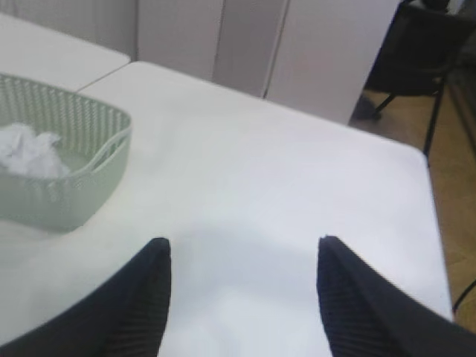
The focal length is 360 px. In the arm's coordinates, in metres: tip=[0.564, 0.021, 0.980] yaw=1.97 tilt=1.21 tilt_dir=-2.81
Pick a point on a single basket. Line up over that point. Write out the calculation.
Single basket: pixel (67, 178)
Spot straight below the gripper: below the image
Gap right in the image ≈ -0.131 m
Gap up in the image ≈ 0.169 m
Image right, in the arm's axes = (cos(yaw), sin(yaw)) = (cos(1.97), sin(1.97)) = (-0.389, 0.921)
Image up, in the arm's axes = (-sin(yaw), cos(yaw)) = (-0.921, -0.389)
Move = gap right × image right + gap up × image up = -0.131 × (-0.389, 0.921) + 0.169 × (-0.921, -0.389) = (-0.105, -0.186) m
New position = tip + move = (0.564, 0.021) + (-0.105, -0.186) = (0.459, -0.165) m
Length of the move = √((-0.105)² + (-0.186)²) = 0.214 m
Lined up to begin with (within 0.02 m)? 0.214 ≥ 0.02, so no
